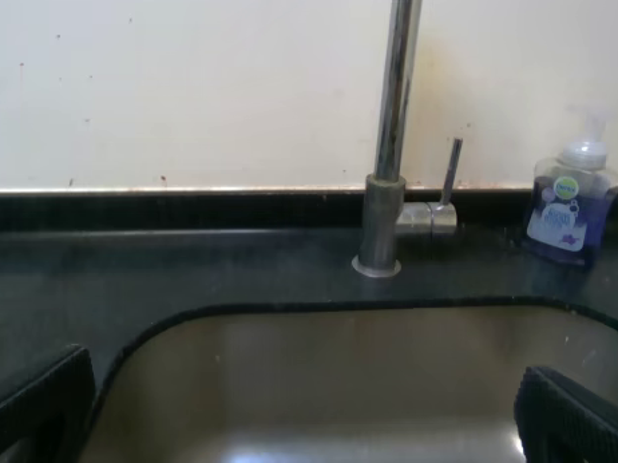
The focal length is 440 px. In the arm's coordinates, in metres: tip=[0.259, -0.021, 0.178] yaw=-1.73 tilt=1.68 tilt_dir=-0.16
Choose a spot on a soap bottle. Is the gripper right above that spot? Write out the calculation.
Soap bottle: pixel (578, 186)
Going straight down, the gripper lands: below the image
Gap right in the image ≈ 0.233 m
Gap up in the image ≈ 0.324 m
Image right, in the arm's axes = (cos(yaw), sin(yaw)) = (cos(-1.73), sin(-1.73)) = (-0.159, -0.987)
Image up, in the arm's axes = (-sin(yaw), cos(yaw)) = (0.987, -0.159)
Move = gap right × image right + gap up × image up = 0.233 × (-0.159, -0.987) + 0.324 × (0.987, -0.159) = (0.283, -0.281) m
New position = tip + move = (0.259, -0.021) + (0.283, -0.281) = (0.542, -0.302) m
Length of the move = √(0.283² + (-0.281)²) = 0.399 m
Lined up (within 0.02 m)? 0.399 ≥ 0.02, so no
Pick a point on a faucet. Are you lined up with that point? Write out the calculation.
Faucet: pixel (393, 217)
Going straight down, the gripper lands: below the image
Gap right in the image ≈ 0.055 m
Gap up in the image ≈ 0.276 m
Image right, in the arm's axes = (cos(yaw), sin(yaw)) = (cos(-1.73), sin(-1.73)) = (-0.159, -0.987)
Image up, in the arm's axes = (-sin(yaw), cos(yaw)) = (0.987, -0.159)
Move = gap right × image right + gap up × image up = 0.055 × (-0.159, -0.987) + 0.276 × (0.987, -0.159) = (0.264, -0.098) m
New position = tip + move = (0.259, -0.021) + (0.264, -0.098) = (0.523, -0.119) m
Length of the move = √(0.264² + (-0.098)²) = 0.282 m
Lined up (within 0.02 m)? 0.282 ≥ 0.02, so no
